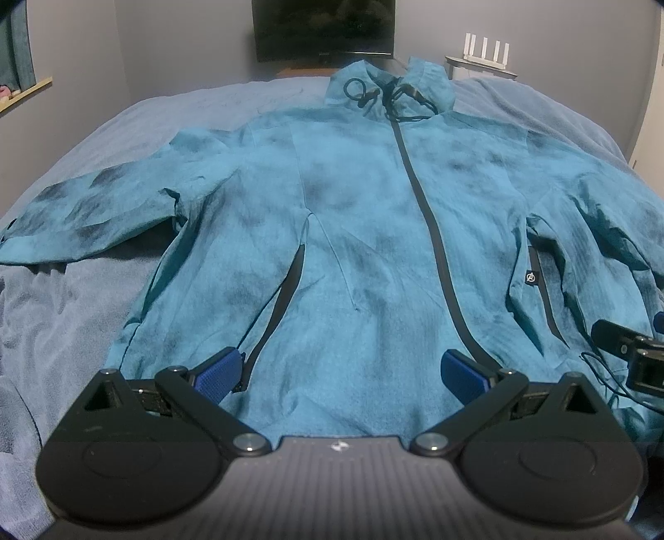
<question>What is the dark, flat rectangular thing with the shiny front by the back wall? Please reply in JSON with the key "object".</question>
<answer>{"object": "television"}</answer>
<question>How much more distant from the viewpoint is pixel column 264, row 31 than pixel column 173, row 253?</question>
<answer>Roughly 0.984 metres.</answer>
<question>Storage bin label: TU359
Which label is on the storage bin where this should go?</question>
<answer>The storage bin is labelled TU359.</answer>
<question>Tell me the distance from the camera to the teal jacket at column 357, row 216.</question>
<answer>Roughly 0.371 metres.</answer>
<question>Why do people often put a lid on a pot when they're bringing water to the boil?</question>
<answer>A lid traps heat and steam, so the water boils faster and uses less energy.</answer>
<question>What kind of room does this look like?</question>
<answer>A bedroom</answer>
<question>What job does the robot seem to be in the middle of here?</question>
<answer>Probably folding clothing</answer>
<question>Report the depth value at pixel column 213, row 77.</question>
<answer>Roughly 1.565 metres.</answer>
